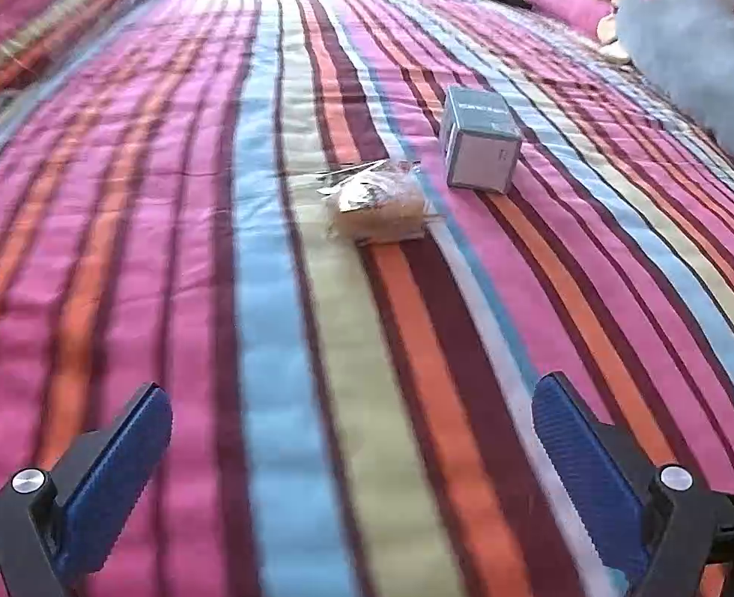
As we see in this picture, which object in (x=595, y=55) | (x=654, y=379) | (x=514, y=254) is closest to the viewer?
(x=654, y=379)

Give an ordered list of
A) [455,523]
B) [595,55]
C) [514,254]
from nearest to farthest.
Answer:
[455,523]
[514,254]
[595,55]

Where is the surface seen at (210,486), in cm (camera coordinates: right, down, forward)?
(-6.0, 7.5, 16.3)

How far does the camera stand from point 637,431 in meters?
0.193

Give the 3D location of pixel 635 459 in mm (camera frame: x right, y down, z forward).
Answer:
(53, 32, 76)

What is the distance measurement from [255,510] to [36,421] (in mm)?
111

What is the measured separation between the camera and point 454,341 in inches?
8.88

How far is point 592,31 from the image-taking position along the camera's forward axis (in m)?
0.834

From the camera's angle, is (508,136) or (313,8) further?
(313,8)

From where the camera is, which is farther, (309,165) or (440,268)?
(309,165)

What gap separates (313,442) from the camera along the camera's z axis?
18.3 cm

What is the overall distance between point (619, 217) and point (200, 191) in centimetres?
31.2

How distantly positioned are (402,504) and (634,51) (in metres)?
0.891

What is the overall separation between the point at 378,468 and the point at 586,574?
0.326ft

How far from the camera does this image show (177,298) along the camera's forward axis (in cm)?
22.8

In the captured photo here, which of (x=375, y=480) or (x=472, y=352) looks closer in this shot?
(x=375, y=480)

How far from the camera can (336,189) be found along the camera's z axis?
0.279 m

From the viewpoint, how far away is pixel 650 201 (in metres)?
0.345

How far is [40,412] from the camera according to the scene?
6.68 inches

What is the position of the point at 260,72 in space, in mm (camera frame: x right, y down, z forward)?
(-114, -242, 444)

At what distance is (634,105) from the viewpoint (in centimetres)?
53.2

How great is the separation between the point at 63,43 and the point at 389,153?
1.665 feet

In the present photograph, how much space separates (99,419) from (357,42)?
0.574 m
